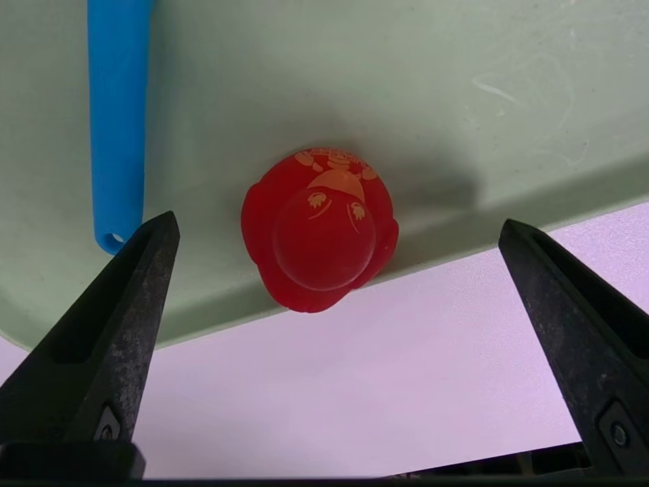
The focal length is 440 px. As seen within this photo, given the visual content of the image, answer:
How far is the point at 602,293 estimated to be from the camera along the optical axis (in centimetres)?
9.2

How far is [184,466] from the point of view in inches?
9.21

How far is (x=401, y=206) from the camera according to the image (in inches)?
5.69

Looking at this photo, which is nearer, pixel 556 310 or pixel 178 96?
pixel 556 310

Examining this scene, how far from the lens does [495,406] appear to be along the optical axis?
0.656ft

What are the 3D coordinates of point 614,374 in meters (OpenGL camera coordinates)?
(0.051, -0.023, -0.079)

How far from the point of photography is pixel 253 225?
0.12 metres

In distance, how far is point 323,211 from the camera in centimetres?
10.7

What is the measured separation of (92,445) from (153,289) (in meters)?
0.04

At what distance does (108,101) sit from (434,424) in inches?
7.52

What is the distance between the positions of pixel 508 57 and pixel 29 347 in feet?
0.65

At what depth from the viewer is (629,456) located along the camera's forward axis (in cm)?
7.7

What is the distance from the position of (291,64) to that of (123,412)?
0.10 metres

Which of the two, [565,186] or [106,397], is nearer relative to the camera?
[106,397]

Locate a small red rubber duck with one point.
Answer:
(318, 230)

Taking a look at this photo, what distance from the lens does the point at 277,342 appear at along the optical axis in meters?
0.18

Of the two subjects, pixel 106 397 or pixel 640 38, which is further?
pixel 640 38

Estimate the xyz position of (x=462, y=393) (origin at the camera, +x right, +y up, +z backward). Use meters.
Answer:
(0.061, -0.067, -0.196)
